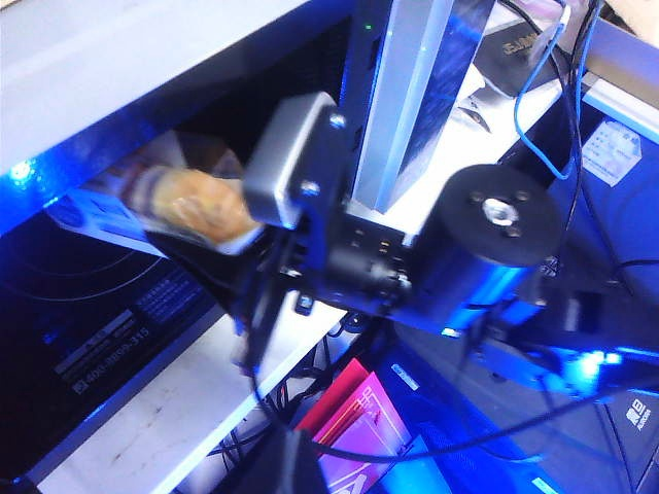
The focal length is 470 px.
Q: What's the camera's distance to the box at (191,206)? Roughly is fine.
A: 26 centimeters
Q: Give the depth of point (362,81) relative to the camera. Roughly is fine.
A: 33 centimeters
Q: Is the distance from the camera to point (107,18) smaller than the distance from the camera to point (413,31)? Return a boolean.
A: true
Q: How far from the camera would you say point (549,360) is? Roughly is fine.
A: 26 centimeters
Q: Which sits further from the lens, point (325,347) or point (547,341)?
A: point (325,347)
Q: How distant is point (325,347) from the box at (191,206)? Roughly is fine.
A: 59 centimeters
